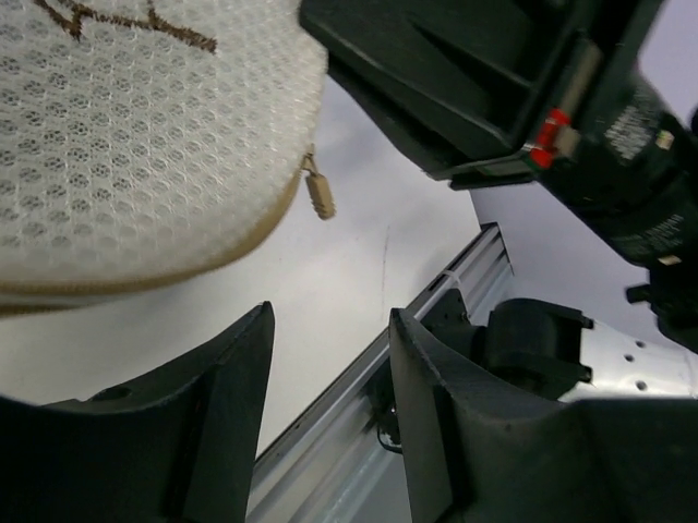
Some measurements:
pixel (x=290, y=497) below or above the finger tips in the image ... below
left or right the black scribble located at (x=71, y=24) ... left
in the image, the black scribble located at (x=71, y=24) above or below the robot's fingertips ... above
